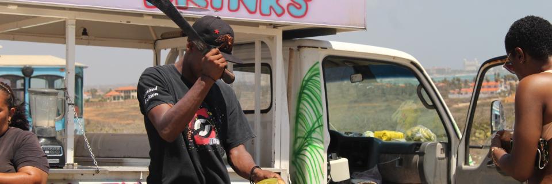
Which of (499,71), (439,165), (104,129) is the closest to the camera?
(439,165)

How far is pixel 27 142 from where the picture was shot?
336cm

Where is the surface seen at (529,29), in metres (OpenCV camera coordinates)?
(1.01, -0.25, 2.97)

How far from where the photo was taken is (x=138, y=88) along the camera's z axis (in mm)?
2875

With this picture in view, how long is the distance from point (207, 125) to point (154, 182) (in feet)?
0.98

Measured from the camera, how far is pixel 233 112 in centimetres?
306

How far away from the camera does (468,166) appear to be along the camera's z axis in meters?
5.07

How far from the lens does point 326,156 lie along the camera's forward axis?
4.95 metres

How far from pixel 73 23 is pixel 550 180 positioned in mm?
2702

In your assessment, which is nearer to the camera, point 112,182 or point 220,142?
point 220,142

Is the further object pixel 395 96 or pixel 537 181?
pixel 395 96

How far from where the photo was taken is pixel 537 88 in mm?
2840

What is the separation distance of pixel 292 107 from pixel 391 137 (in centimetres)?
148

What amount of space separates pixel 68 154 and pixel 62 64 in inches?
453

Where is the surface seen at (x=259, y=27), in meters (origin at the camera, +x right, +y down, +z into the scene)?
(-0.10, -0.41, 4.77)

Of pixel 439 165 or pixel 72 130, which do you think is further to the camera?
pixel 439 165

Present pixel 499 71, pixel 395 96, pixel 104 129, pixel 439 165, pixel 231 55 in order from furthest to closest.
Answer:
pixel 499 71 > pixel 104 129 > pixel 395 96 > pixel 439 165 > pixel 231 55

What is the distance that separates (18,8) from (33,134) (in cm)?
94

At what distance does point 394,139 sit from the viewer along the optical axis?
20.3 feet

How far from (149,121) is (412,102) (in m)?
3.73

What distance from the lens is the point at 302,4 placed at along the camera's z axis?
466 centimetres

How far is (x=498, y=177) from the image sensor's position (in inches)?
188

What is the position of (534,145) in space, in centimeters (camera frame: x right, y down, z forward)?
(98, 20, 284)
